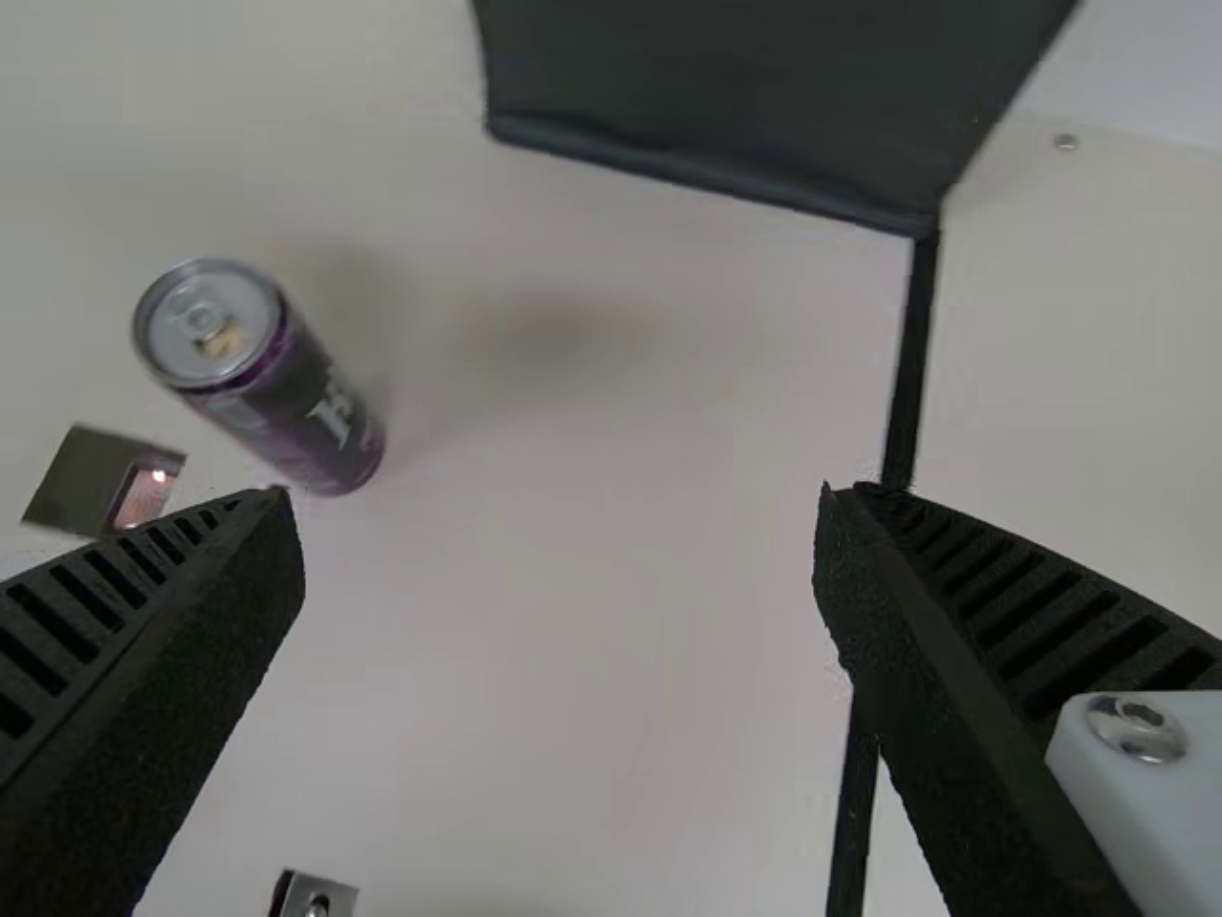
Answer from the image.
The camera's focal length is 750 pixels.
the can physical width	2.1 in.
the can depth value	11.5 in.
